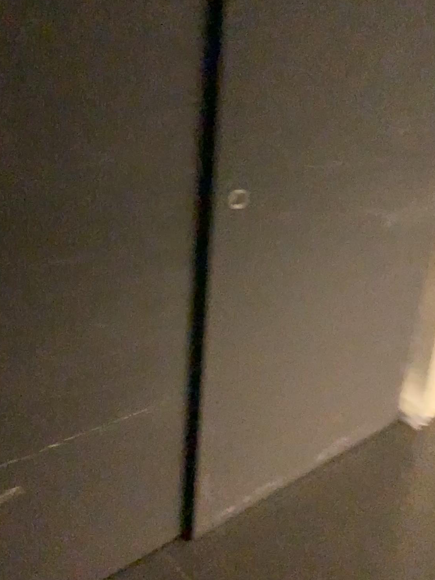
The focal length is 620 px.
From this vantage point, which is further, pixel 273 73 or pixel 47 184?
pixel 273 73

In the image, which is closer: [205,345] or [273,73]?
[273,73]

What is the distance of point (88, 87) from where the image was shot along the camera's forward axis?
1197 mm

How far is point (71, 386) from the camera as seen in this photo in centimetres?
147

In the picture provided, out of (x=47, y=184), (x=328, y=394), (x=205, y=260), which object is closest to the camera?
(x=47, y=184)

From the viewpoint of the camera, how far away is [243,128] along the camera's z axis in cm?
149

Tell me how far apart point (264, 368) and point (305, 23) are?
976 mm

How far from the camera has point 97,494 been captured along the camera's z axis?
5.45ft

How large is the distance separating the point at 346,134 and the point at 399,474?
1.22 metres

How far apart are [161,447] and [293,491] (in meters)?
0.59

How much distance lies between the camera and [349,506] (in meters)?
2.08

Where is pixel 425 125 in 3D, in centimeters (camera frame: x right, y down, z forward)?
(69, -55, 205)

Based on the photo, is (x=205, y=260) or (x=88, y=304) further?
(x=205, y=260)

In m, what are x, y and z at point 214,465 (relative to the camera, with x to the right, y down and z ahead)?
(-0.01, 0.53, 1.91)

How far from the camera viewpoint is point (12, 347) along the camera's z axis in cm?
133

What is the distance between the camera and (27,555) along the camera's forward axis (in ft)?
5.13

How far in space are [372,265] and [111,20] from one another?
4.14 feet

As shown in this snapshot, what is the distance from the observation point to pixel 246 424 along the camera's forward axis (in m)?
1.94

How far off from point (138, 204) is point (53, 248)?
0.22 meters

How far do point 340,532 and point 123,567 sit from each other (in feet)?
2.19

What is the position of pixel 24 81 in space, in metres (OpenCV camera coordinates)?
(-0.35, -0.38, 1.12)

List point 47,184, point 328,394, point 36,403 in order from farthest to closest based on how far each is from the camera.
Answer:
1. point 328,394
2. point 36,403
3. point 47,184

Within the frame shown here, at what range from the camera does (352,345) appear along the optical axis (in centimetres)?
220
